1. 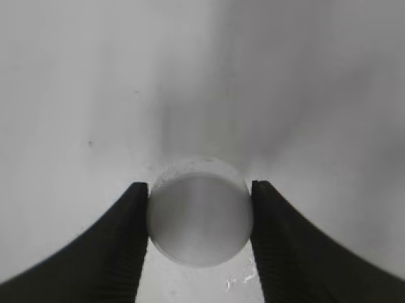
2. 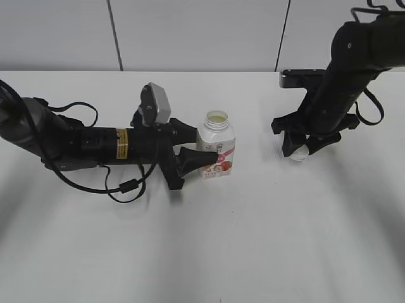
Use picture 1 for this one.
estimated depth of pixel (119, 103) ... 0.148 m.
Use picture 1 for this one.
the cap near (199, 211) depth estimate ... 0.108 m.
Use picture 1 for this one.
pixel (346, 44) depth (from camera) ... 0.131 m.
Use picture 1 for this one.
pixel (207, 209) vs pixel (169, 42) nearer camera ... Pixel (207, 209).
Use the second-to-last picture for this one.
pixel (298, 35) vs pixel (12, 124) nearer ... Pixel (298, 35).
